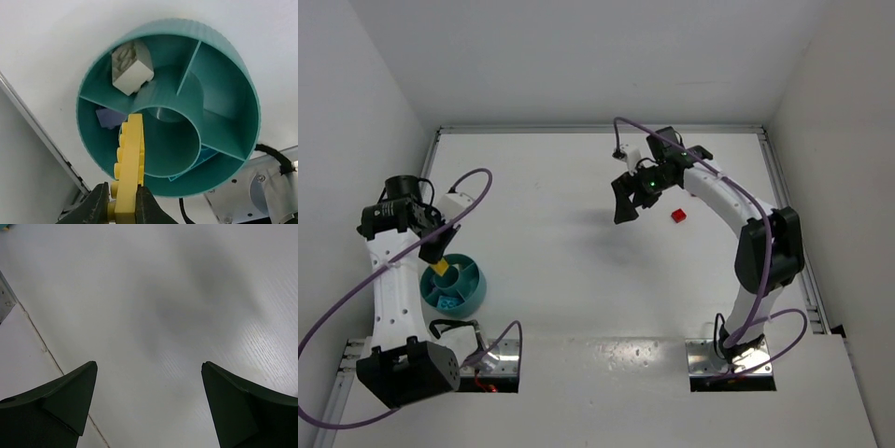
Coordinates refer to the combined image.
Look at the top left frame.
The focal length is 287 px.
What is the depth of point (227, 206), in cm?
36.0
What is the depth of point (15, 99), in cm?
36.2
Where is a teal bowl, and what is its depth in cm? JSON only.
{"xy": [237, 103], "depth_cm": 27.1}
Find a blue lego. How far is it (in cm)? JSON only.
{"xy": [107, 118], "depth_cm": 27.6}
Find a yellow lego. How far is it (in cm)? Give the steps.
Pixel: (131, 162)
Endpoints: (111, 183), (143, 185)
Size in pixels = √((143 - 111)² + (185 - 183)²) = 32 px
Real size ≈ 1.7 cm
Distance = focal length · real size / size in pixels = 287 · 1.7 / 32 = 15.2 cm
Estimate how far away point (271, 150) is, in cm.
30.3
